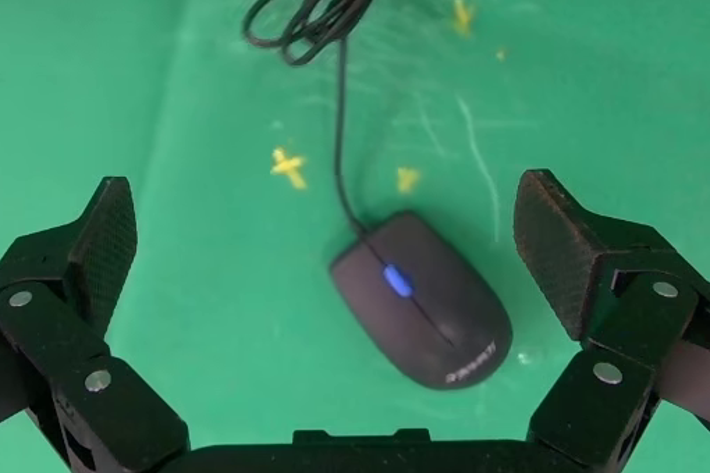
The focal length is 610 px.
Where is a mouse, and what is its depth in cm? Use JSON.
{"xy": [426, 306], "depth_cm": 29.5}
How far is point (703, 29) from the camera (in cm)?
28.1
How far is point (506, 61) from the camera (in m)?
0.272
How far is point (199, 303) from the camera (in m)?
0.295
